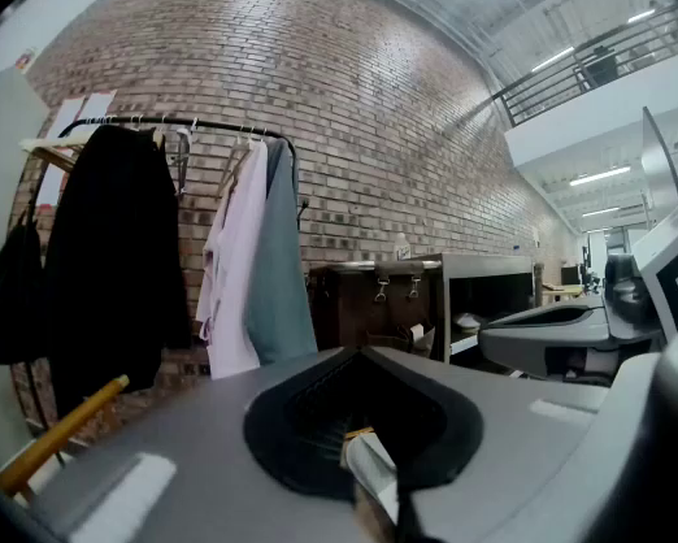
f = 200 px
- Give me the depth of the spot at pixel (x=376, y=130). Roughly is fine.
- It's roughly 1.00 meters from the lens.
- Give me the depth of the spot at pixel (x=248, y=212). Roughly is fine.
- It's roughly 0.36 meters from the lens.
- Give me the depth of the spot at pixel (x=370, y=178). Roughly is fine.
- It's roughly 0.98 meters from the lens.
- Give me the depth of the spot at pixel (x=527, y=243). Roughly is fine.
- It's roughly 1.86 meters from the lens.
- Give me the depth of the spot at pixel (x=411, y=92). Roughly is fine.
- It's roughly 1.15 meters from the lens.
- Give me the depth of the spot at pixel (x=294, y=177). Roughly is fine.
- It's roughly 0.61 meters from the lens.
